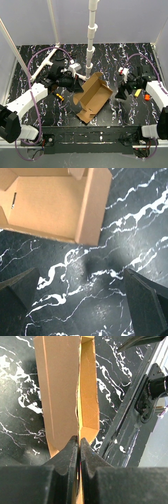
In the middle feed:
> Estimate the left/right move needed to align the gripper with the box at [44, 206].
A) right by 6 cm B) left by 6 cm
B
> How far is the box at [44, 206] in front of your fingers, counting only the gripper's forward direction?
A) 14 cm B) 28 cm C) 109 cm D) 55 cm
A
